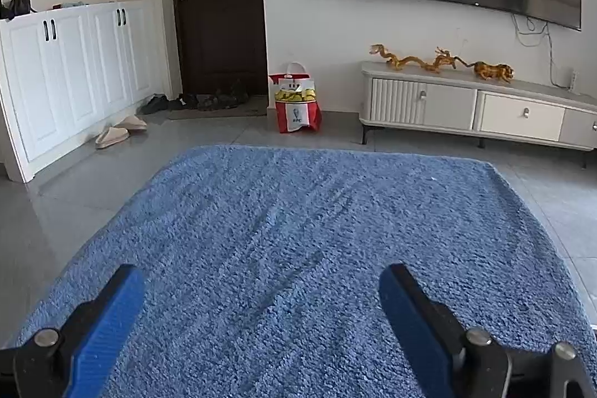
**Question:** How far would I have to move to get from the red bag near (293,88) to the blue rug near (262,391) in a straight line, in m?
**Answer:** About 1.731 m

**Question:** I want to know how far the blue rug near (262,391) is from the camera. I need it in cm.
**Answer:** About 21.8 cm

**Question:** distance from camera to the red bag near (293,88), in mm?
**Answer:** About 1825 mm

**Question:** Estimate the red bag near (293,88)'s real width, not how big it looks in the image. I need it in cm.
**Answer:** About 23.7 cm

